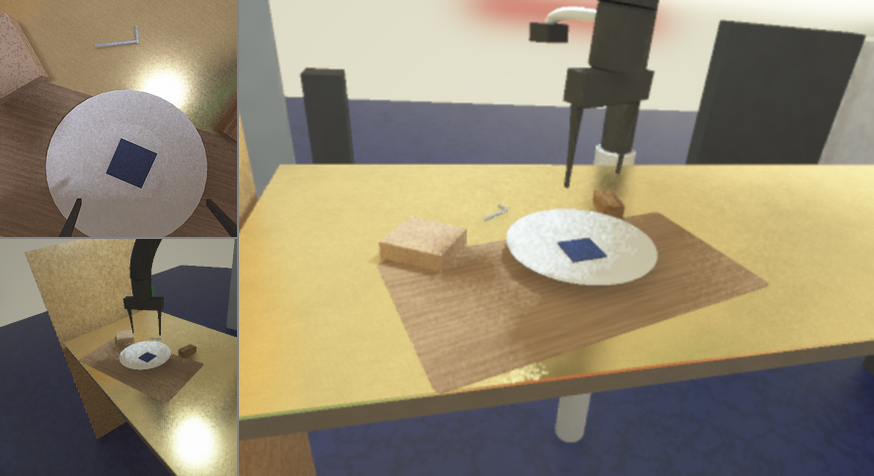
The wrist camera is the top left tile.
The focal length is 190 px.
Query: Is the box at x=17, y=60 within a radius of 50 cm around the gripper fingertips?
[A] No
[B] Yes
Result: B
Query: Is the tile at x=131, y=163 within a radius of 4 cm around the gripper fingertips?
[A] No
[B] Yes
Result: A
